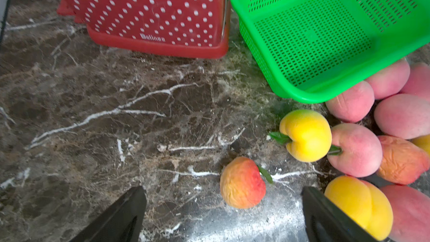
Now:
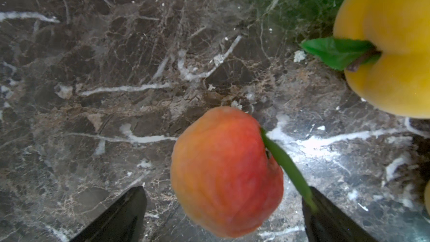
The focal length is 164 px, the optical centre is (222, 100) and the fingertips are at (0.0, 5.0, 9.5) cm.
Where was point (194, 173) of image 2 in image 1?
[232, 183]
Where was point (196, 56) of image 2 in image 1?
[226, 135]
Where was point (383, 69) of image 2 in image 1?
[293, 145]
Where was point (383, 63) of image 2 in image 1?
[293, 143]
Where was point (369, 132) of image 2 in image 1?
[299, 172]
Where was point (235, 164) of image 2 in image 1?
[249, 179]
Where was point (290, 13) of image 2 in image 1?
[263, 120]
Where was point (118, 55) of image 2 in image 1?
[191, 132]
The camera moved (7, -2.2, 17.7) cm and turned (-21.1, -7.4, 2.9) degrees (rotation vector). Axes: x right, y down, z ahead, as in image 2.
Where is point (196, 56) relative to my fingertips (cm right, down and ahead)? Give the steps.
In image 1: (226, 135)
Lens distortion: small
Corrected for the turn = (226, 135) rotated by (21.1, 7.4, -2.9) degrees = (248, 73)
Disparity in x = 248 − 196 = 52 px
Pixels from centre = 248 − 222 = 26 px
Depth = (focal length × move right − pixels from centre × move ahead) / disparity = (164 × 7 − 26 × 17.7) / 52 = (1148 − 460.2) / 52 = 687.8 / 52 = 13.2 cm
Right of the camera ≈ -2.1 cm
Down from the camera ≈ -3.4 cm
Offset = (right, down, depth) − fingertips = (-2.1, -3.4, 13.2) − (0.0, 5.0, 9.5) = (-2.1, -8.4, 3.7) cm
Is that point where the fingertips would close? no
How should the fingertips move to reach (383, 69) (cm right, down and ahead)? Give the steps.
In image 1: (293, 145)
Lens distortion: small
Corrected for the turn = (293, 145) rotated by (21.1, 7.4, -2.9) degrees = (318, 80)
Disparity in x = 318 − 383 = -65 px
Pixels from centre = 318 − 222 = 96 px
Depth = (focal length × move right − pixels from centre × move ahead) / disparity = (164 × 7 − 96 × 17.7) / (-65) = (1148 − 1699.2) / (-65) = -551.2 / (-65) = 8.5 cm
Right of the camera = (x − centre x) × depth / focal length = (383 − 222) × 8.5 / 164 = 8.3 cm
Down from the camera = (y − centre y) × depth / focal length = (69 − 100) × 8.5 / 164 = -1.6 cm
Offset = (right, down, depth) − fingertips = (8.3, -1.6, 8.5) − (0.0, 5.0, 9.5) = (8.3, -6.6, -1.0) cm
Is that point where the fingertips would close? no
